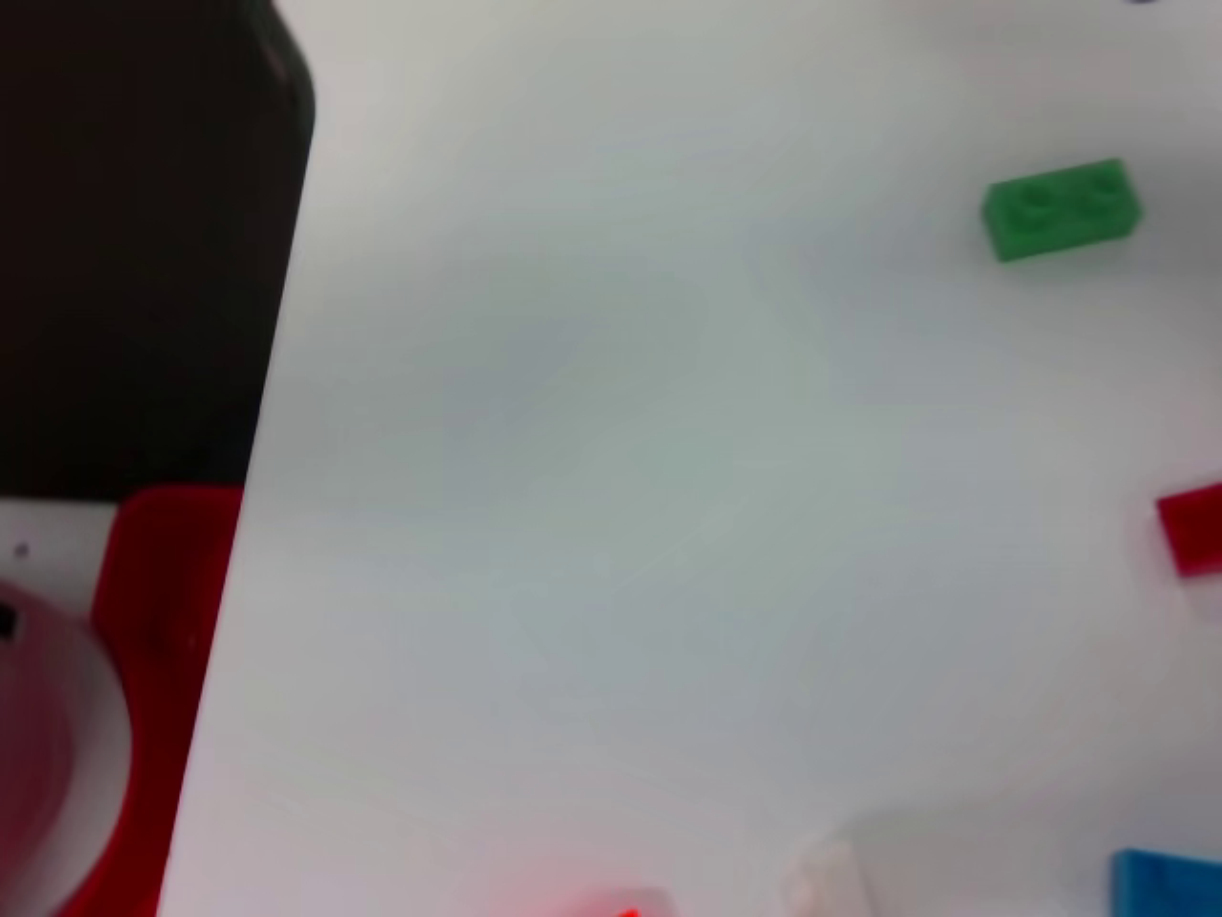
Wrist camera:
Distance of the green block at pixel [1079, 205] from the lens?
I'd estimate 26.3 cm.
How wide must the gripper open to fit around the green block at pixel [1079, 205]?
Best guess: 1.7 cm.
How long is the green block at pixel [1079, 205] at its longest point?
Best guess, 3.3 cm.
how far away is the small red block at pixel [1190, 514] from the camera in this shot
23.9 cm or so.
